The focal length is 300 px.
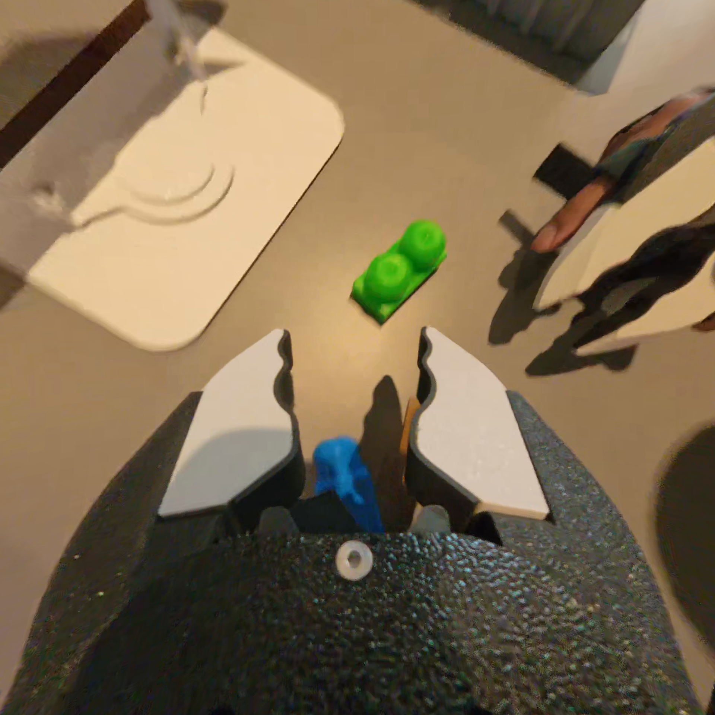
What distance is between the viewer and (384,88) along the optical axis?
240 millimetres

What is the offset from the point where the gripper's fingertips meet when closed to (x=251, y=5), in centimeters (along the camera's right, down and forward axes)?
(-8.4, -27.0, 9.7)

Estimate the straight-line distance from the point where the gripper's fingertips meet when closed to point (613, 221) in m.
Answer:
0.134

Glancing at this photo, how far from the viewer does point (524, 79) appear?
0.832 feet

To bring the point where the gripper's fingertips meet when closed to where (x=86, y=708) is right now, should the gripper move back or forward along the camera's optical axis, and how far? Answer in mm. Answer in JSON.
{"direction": "back", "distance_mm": 107}

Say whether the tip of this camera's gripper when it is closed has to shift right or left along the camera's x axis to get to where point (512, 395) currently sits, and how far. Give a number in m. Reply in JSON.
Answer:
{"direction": "right", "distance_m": 0.047}

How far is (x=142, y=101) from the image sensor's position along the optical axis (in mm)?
213

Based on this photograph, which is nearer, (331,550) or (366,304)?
(331,550)

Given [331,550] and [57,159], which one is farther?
[57,159]

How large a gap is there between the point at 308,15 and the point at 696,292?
334mm

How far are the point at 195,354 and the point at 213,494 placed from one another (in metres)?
0.157

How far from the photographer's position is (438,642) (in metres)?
0.041

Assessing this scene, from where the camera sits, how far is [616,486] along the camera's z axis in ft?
0.684

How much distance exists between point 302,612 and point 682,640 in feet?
1.014

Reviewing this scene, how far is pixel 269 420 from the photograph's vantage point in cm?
8.0

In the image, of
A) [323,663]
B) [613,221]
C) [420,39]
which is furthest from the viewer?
[420,39]

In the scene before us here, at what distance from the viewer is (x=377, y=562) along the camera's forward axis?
49mm

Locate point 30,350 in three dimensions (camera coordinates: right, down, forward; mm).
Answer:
(-203, -5, 187)

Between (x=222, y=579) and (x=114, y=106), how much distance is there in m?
0.306

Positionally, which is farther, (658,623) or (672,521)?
(672,521)

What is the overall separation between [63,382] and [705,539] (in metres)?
0.439

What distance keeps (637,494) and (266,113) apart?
383 mm

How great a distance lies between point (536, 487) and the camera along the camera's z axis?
0.064 meters

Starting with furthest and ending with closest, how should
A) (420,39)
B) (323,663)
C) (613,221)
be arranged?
(420,39) → (613,221) → (323,663)

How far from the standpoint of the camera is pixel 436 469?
0.068 meters

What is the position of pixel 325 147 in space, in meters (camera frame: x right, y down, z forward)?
(-0.024, -0.157, 0.224)

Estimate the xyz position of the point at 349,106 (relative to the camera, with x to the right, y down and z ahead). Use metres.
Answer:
(-0.006, -0.196, 0.234)
